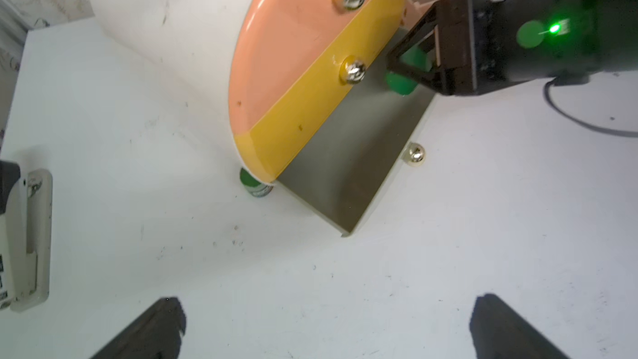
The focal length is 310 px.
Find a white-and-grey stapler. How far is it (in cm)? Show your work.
Pixel: (14, 236)
Edges: (11, 308), (14, 162)
Size in the image = √((14 - 11)² + (308 - 162)²) = 146 px
Actual size ≈ 14.5 cm
Depth = focal length × actual size / size in the image = 310 × 14.5 / 146 = 30.8 cm
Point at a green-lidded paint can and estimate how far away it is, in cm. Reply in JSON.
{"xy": [400, 84], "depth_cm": 28.7}
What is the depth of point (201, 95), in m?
0.198
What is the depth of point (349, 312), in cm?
30.4
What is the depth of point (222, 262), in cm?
33.0
